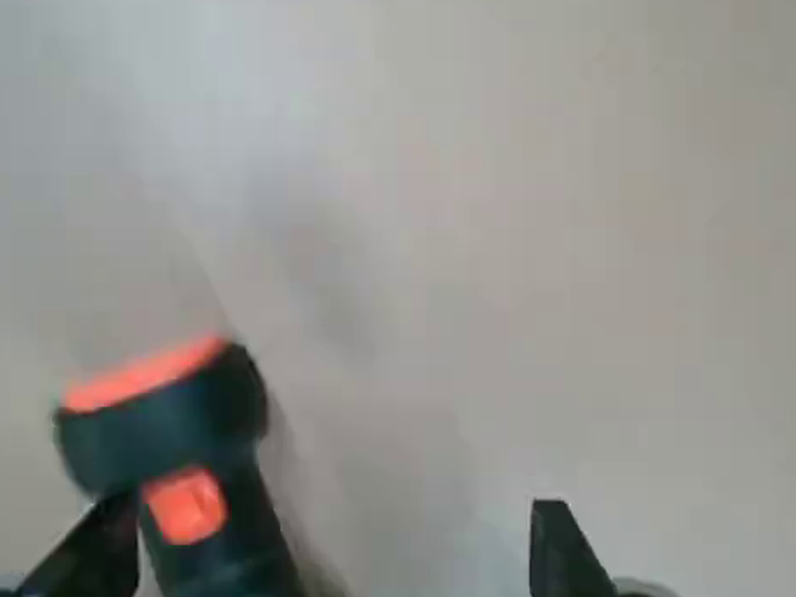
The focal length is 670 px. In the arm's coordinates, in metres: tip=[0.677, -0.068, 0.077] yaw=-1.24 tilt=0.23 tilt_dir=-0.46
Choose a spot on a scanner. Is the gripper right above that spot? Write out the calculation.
Scanner: pixel (177, 464)
Spot straight below the gripper: (317, 449)
Error right in the image ≈ -0.037 m
Error up in the image ≈ 0.010 m, after correcting for the viewing angle (in raw pixels, the point is below the landing spot)
Image right, in the arm's axes = (cos(yaw), sin(yaw)) = (cos(-1.24), sin(-1.24)) = (0.325, -0.946)
Image up, in the arm's axes = (-sin(yaw), cos(yaw)) = (0.946, 0.325)
Move = error right × image right + error up × image up = -0.037 × (0.325, -0.946) + 0.010 × (0.946, 0.325) = (-0.003, 0.038) m
Goal = tip + move = (0.677, -0.068) + (-0.003, 0.038) = (0.674, -0.030) m
Length of the move = √((-0.003)² + 0.038²) = 0.038 m
Lined up (within 0.02 m)? 0.038 ≥ 0.02, so no
